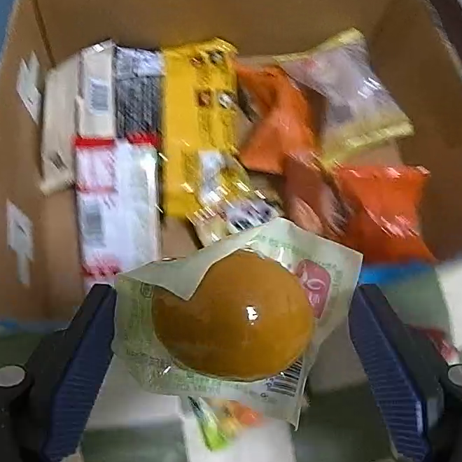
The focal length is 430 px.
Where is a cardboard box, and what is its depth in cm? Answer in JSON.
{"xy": [270, 12], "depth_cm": 35.8}
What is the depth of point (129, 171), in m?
0.297
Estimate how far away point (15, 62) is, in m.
0.278
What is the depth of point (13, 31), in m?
0.268
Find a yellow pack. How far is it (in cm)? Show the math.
Location: (200, 81)
Endpoints: (162, 129), (235, 127)
Apparent size = √((235 - 162)² + (129 - 127)²) = 73 px
True size ≈ 5.6 cm
Depth = focal length · true size / apparent size = 430 · 5.6 / 73 = 33.0 cm
